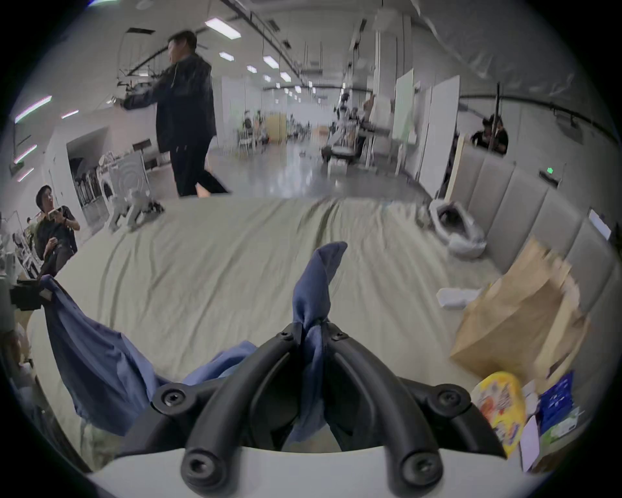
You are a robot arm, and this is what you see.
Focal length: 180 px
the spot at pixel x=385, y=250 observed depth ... 51 cm
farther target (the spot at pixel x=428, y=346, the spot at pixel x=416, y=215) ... The spot at pixel x=416, y=215
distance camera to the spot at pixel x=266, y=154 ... 465 cm
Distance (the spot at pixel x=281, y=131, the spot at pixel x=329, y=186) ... 462 cm
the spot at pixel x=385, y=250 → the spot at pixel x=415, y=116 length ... 377 cm
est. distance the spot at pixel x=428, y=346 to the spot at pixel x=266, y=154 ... 542 cm
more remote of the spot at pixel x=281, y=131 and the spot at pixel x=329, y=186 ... The spot at pixel x=281, y=131
